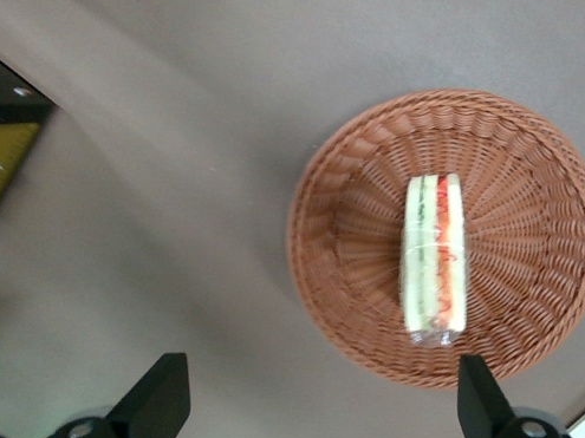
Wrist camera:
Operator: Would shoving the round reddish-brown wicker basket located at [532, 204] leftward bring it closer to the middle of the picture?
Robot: yes
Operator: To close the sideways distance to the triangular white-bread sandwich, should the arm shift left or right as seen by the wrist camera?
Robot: right
